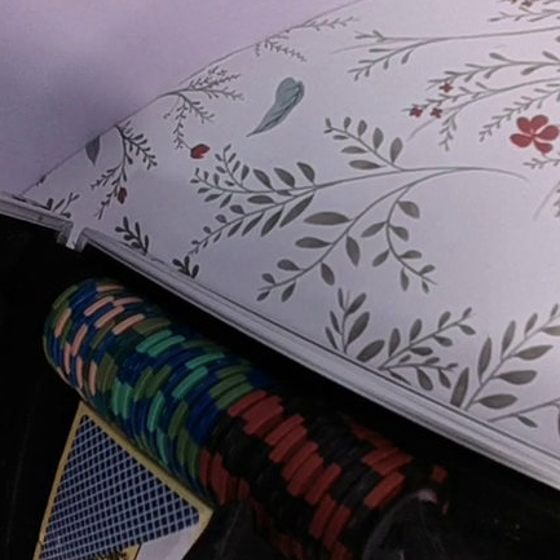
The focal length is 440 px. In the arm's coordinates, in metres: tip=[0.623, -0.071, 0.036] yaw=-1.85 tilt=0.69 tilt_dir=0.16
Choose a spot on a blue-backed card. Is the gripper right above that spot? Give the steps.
Blue-backed card: at (114, 503)
Spot straight below the gripper: (331, 519)
Offset right in the image ≈ -0.077 m
Offset up in the image ≈ -0.012 m, after correcting for the viewing angle (in raw pixels, the point is above the landing spot)
Image right, in the arm's axes = (cos(yaw), sin(yaw)) = (cos(-1.85), sin(-1.85)) = (-0.276, -0.961)
Image up, in the arm's axes = (-sin(yaw), cos(yaw)) = (0.961, -0.276)
Move = offset right × image right + offset up × image up = -0.077 × (-0.276, -0.961) + (-0.012) × (0.961, -0.276) = (0.010, 0.077) m
New position = tip + move = (0.623, -0.071) + (0.010, 0.077) = (0.633, 0.006) m
Length of the move = √(0.010² + 0.077²) = 0.078 m
Lined up (within 0.02 m)? 0.078 ≥ 0.02, so no
